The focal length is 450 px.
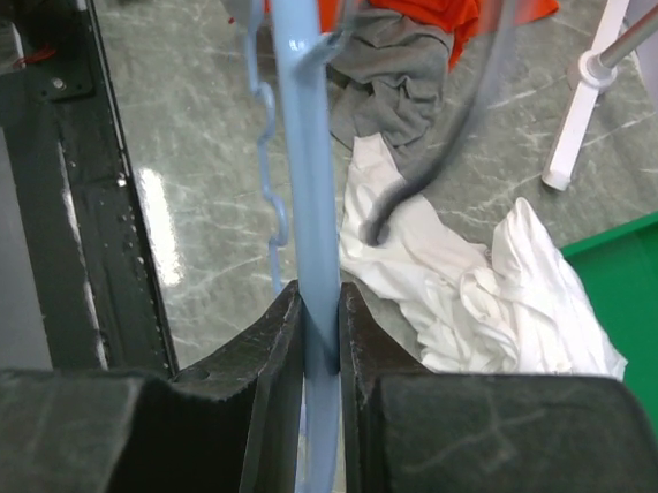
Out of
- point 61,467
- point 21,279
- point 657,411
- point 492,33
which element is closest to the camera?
point 61,467

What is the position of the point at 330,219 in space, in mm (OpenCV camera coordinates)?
(0, -7, 118)

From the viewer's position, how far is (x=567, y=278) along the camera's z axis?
480mm

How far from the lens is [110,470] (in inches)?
1.25

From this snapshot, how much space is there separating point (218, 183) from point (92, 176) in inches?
5.67

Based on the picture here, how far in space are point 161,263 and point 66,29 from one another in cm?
30.5

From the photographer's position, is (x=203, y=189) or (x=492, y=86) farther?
(x=492, y=86)

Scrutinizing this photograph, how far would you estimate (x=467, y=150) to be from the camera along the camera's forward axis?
0.584 metres

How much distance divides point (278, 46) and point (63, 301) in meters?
0.500

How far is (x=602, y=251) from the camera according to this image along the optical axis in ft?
1.886

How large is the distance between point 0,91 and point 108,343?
0.327 m

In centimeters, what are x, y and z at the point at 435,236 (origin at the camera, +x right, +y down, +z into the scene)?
(12.6, -1.2, 53.6)

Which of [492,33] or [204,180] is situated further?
[492,33]

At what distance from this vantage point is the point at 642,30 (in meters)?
0.510

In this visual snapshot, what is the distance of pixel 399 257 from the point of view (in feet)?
1.692

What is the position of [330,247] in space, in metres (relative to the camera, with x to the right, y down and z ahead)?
(0.000, 0.000, 0.120)

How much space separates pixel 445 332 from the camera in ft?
1.674

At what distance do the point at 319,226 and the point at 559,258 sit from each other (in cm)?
45.1

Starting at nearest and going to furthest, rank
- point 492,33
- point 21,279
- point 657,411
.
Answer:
point 21,279 < point 657,411 < point 492,33

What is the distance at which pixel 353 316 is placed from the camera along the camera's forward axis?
0.109 m

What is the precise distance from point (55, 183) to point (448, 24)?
50.6 cm

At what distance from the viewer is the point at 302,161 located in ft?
0.365

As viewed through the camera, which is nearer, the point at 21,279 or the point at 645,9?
the point at 21,279
